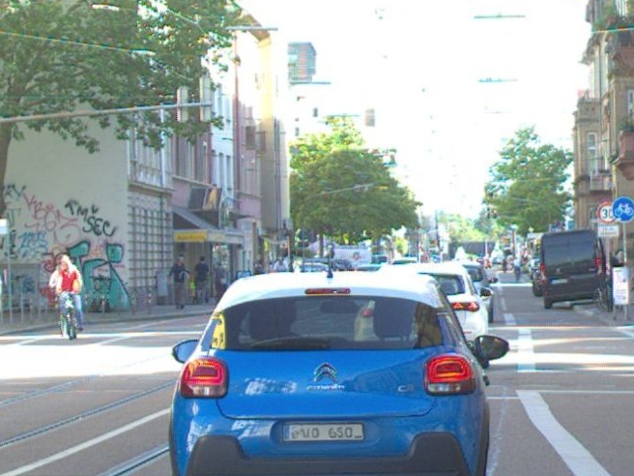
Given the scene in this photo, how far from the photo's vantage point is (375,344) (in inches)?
668

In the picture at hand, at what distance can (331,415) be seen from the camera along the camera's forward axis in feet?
55.3

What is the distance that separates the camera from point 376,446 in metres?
16.8

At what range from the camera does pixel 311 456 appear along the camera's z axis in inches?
654
